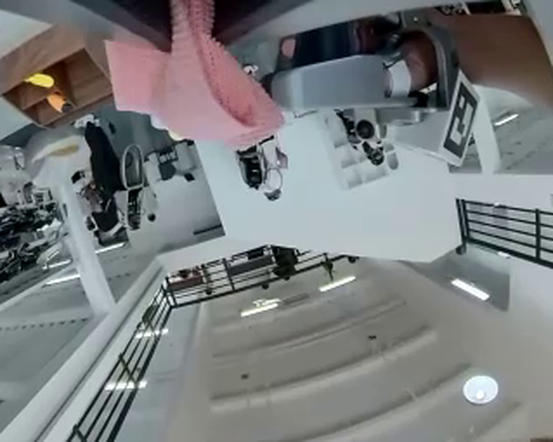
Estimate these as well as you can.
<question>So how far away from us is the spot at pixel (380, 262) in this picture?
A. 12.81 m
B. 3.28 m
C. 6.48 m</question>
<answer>C</answer>
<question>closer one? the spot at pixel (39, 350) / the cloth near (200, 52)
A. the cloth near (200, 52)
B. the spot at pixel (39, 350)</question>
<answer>A</answer>
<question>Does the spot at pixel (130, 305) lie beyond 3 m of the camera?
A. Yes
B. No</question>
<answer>A</answer>
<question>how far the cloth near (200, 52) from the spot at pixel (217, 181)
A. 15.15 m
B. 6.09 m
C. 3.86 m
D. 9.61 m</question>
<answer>C</answer>
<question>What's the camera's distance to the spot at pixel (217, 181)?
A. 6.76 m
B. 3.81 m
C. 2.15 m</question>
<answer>B</answer>
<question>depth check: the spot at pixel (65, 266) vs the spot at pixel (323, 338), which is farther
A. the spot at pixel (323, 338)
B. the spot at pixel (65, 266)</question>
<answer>A</answer>
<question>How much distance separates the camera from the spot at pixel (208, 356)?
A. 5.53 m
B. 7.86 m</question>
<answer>A</answer>
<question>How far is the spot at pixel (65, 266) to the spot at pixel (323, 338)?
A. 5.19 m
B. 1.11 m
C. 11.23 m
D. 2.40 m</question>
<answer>A</answer>
